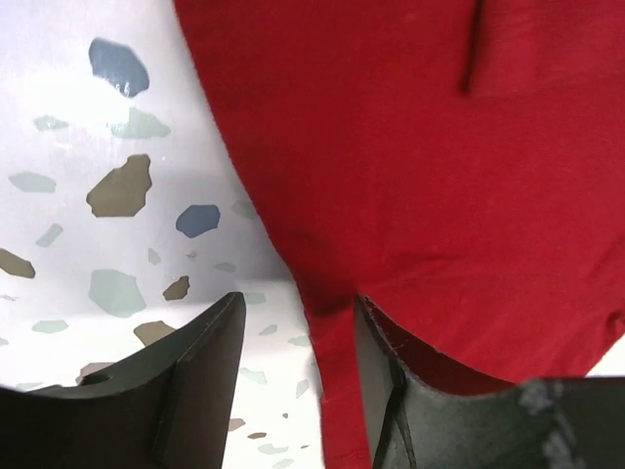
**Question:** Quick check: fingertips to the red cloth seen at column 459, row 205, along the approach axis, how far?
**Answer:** Approximately 3.0 cm

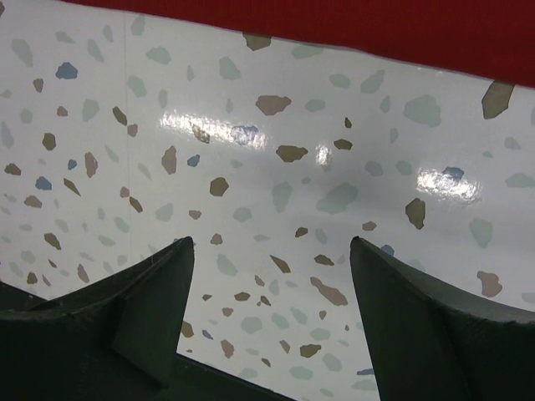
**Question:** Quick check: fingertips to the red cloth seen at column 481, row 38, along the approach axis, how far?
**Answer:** Approximately 7.4 cm

